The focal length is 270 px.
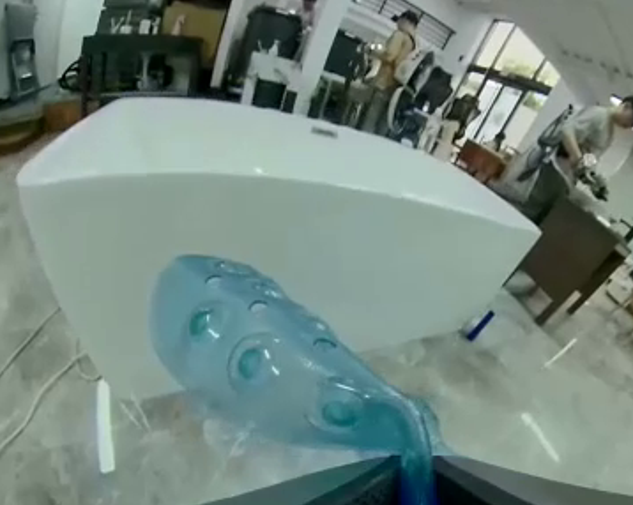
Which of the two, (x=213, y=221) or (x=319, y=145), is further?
(x=319, y=145)

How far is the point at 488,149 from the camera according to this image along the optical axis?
3.79 meters

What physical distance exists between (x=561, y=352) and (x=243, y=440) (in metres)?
1.77

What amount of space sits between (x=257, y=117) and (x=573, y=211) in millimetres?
1670

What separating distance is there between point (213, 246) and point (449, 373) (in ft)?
2.97

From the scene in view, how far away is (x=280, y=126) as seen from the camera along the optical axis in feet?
2.80

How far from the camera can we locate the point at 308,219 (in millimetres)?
535

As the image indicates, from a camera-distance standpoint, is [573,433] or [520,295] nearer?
[573,433]

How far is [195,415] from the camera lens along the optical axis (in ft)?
2.08

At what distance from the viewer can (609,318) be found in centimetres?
172.8

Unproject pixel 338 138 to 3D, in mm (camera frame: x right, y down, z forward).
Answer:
(59, -386, 928)

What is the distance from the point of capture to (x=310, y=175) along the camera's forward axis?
0.51 meters

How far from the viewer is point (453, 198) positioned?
70.6 cm

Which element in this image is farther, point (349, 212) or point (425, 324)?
point (425, 324)

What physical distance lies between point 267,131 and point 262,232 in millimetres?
369

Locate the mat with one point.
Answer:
(280, 362)

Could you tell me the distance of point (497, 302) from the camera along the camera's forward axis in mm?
1388

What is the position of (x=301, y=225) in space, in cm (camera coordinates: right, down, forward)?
(-2.9, -5.2, 53.7)
